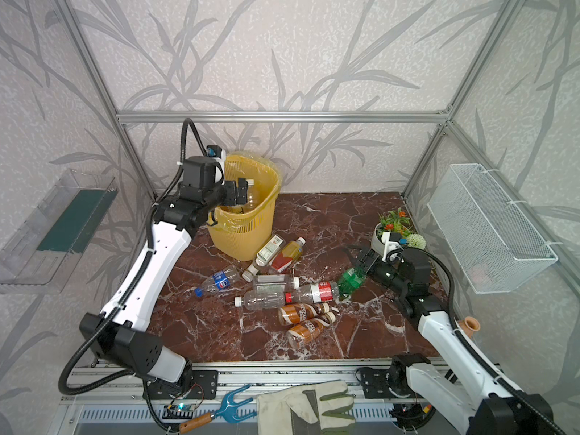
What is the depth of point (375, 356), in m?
0.806
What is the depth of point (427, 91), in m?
0.913
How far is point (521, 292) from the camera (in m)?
0.712
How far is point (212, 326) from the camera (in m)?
0.859
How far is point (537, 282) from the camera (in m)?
0.674
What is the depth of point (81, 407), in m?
0.724
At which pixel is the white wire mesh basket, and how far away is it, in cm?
(498, 246), 63.7 cm
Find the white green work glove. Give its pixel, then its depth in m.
(313, 407), 0.707 m
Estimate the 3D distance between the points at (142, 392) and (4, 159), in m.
0.663
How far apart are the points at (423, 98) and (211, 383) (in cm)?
114.0
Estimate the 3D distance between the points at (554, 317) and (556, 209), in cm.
25.8
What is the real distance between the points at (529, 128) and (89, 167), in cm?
126.7
